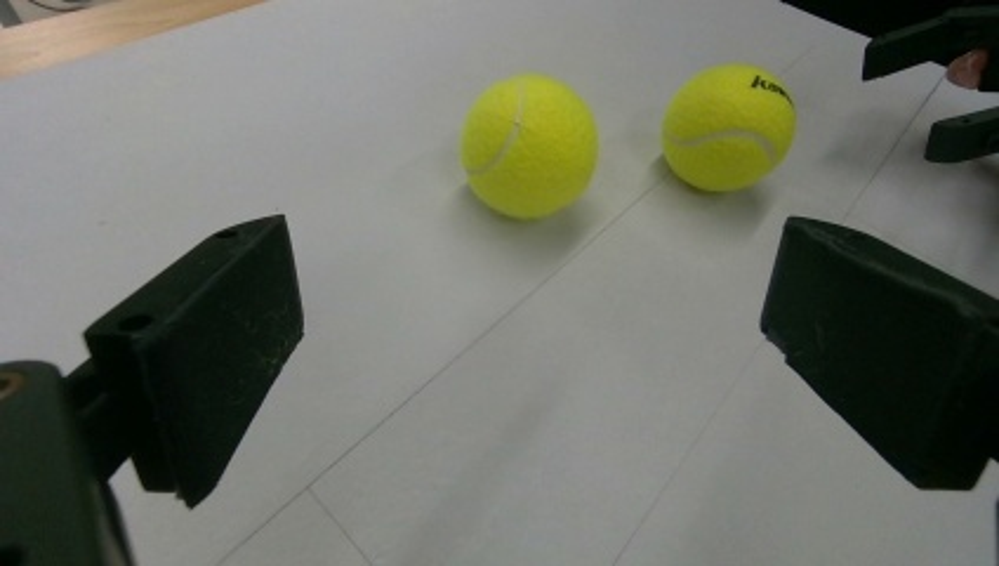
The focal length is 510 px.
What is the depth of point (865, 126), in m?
0.362
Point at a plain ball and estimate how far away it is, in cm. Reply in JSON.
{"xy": [528, 145], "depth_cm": 21.6}
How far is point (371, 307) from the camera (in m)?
0.220
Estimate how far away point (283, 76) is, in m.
0.315
